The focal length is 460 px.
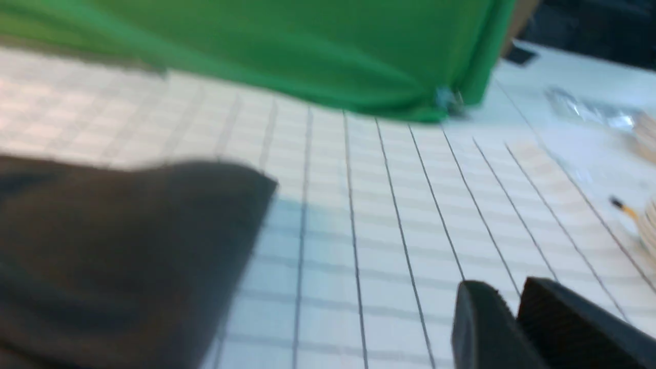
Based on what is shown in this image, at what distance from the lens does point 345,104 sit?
674 millimetres

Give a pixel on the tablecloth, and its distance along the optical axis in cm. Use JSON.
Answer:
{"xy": [384, 230], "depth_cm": 44.7}

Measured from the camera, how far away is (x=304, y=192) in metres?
0.473

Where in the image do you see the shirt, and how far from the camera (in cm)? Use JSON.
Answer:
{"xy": [118, 255], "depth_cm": 29.0}

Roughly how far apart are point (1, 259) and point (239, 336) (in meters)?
0.148

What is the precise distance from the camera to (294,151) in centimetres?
54.1

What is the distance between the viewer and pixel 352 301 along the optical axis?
1.178 ft

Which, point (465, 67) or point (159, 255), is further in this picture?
point (465, 67)

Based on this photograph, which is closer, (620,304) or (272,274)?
(272,274)

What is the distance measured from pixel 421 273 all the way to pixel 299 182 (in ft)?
0.530

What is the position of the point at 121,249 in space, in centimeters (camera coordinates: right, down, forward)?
(-13.7, 3.6, 29.5)

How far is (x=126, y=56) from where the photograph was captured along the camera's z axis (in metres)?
0.634

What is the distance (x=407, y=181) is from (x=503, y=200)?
0.116 metres

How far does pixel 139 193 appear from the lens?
338 millimetres

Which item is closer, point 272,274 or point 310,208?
point 272,274

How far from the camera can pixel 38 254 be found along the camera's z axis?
28.4 centimetres

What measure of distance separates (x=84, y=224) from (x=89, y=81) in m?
0.349

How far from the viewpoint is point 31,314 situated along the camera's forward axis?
0.794 ft

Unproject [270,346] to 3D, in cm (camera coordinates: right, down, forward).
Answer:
(-4.5, 10.2, 31.0)

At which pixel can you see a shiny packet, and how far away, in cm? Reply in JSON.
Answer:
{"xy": [589, 110], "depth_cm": 90.6}
